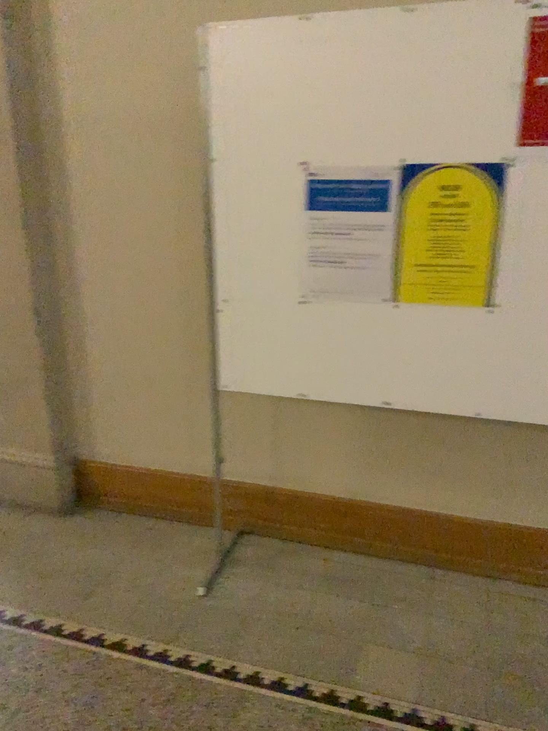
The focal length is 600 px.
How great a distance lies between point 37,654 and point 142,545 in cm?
64

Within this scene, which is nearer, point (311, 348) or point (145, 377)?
point (311, 348)

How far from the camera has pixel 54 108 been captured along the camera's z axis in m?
2.40

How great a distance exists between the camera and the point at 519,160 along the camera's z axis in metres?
1.71

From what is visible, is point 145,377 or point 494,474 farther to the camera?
point 145,377

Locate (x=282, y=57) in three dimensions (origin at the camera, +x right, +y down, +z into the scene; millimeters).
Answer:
(29, -908, 1825)

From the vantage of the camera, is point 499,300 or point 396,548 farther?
point 396,548

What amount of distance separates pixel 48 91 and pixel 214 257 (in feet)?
3.37

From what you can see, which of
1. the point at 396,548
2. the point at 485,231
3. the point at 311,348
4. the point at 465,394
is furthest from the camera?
the point at 396,548

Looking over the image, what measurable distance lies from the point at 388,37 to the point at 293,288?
2.59 ft

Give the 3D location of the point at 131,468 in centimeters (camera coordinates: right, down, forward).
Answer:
(-65, 51, 278)

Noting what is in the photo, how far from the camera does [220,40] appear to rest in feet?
6.11

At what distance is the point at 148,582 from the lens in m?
2.30

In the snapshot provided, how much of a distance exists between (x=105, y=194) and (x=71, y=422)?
1.07 metres

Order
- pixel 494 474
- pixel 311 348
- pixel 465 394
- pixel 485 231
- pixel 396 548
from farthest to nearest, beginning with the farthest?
pixel 396 548, pixel 494 474, pixel 311 348, pixel 465 394, pixel 485 231

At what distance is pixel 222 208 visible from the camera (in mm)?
2018

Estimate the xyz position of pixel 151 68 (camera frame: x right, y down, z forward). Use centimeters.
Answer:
(-45, -107, 224)

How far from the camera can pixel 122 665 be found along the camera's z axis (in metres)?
1.91

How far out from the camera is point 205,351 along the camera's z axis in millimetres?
2508

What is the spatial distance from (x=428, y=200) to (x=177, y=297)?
3.61 feet

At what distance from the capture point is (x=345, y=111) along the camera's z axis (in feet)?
5.95

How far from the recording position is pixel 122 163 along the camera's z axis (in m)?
2.38

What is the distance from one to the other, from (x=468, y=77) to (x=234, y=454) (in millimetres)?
1662
